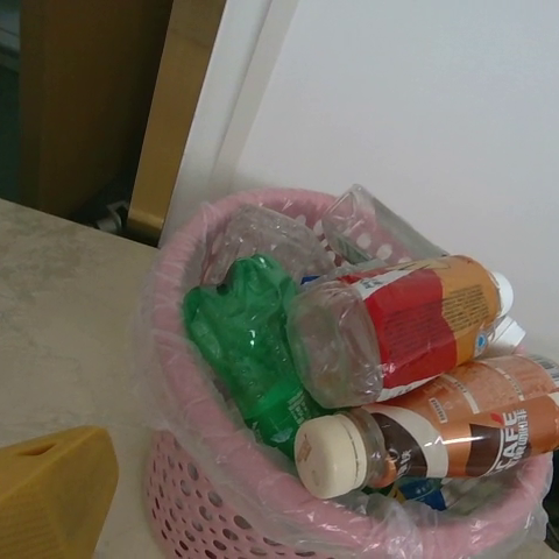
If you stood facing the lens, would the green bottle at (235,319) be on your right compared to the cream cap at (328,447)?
yes
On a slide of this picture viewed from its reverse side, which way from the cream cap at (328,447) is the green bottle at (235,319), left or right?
right
